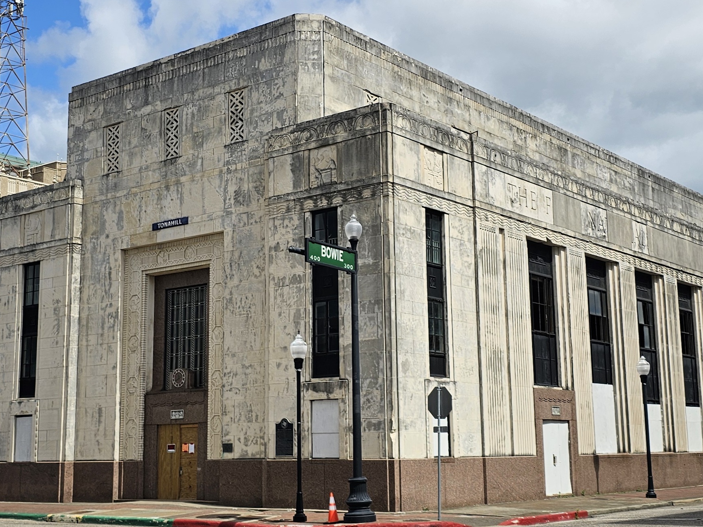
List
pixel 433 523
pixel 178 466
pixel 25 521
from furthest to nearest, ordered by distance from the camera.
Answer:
pixel 178 466 > pixel 25 521 > pixel 433 523

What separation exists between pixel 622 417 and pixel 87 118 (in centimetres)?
2187

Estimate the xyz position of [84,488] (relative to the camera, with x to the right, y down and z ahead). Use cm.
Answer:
(-873, 735, 3130)

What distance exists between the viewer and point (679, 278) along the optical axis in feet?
130

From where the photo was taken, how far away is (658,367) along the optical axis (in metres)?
37.3

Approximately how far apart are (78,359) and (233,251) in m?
7.49

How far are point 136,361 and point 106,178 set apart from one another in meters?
6.55

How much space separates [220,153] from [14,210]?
1003 cm

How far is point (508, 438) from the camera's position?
2819 cm

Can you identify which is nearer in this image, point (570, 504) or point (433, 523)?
point (433, 523)

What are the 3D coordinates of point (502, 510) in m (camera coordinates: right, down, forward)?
(3.92, 6.42, 24.66)

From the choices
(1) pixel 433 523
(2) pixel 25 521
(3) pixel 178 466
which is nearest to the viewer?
(1) pixel 433 523

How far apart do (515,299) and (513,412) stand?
11.6 ft

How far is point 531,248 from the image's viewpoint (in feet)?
103

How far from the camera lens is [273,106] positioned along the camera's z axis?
29065mm

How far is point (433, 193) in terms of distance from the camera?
27036mm

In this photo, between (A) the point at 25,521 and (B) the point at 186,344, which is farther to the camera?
(B) the point at 186,344

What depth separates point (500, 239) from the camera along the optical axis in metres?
29.4

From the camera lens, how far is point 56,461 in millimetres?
31644

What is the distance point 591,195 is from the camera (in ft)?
113

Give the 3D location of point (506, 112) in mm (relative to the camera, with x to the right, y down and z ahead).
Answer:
(5759, -5602, 35265)

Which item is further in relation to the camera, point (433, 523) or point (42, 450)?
point (42, 450)

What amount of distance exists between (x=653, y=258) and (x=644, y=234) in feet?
3.51
